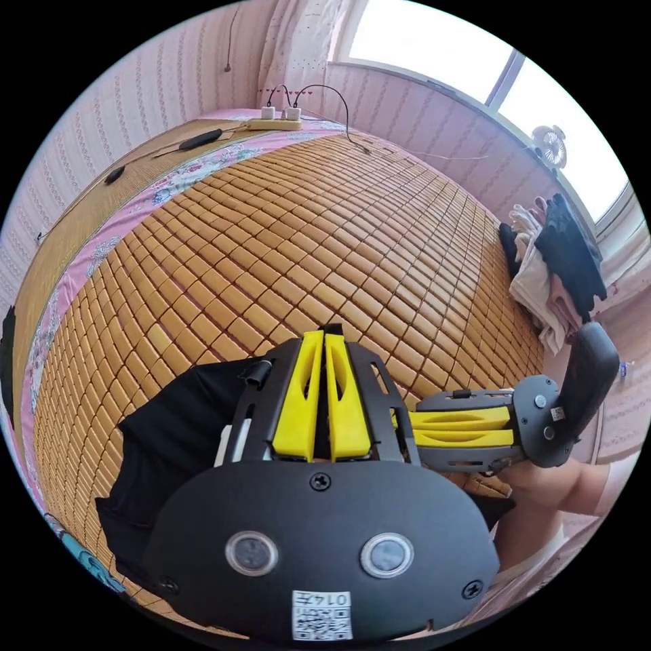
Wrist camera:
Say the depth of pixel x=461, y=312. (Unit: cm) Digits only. 28.6
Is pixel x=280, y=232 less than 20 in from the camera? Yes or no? yes
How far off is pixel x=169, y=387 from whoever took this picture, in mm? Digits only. 169
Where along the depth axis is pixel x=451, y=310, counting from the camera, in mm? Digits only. 283
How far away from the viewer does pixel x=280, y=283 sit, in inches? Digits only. 9.7
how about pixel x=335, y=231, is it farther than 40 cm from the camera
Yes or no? no
